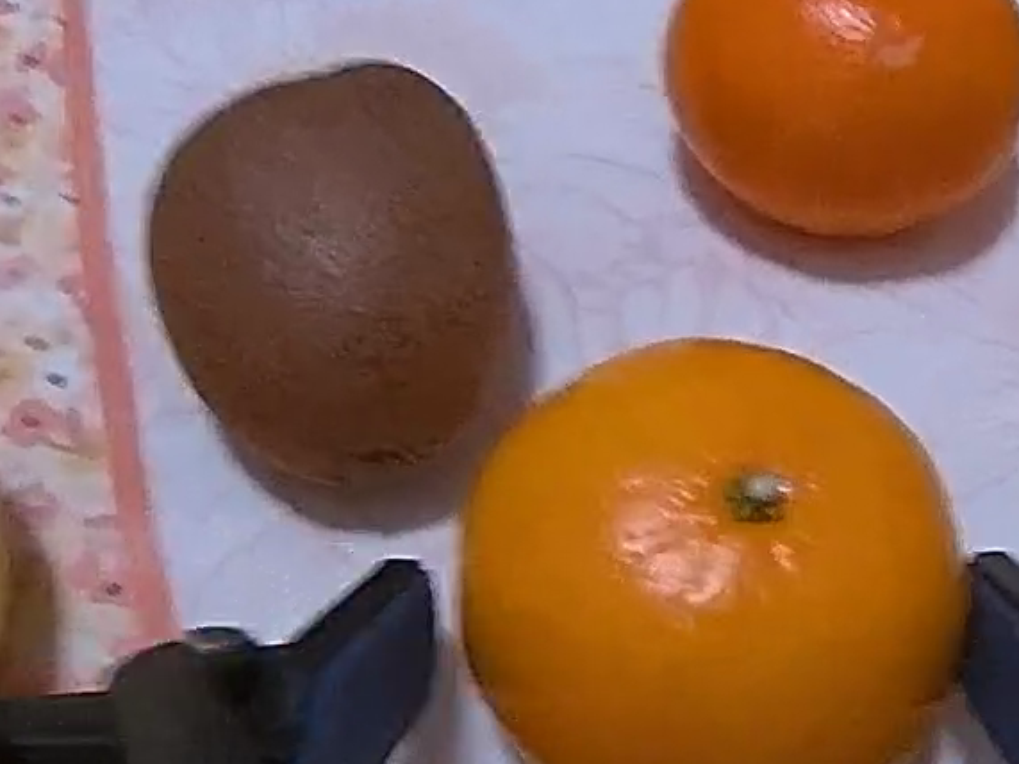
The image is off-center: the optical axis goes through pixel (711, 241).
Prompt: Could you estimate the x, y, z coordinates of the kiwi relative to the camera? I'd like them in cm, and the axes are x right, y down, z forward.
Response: (-4.7, -0.1, 16.8)

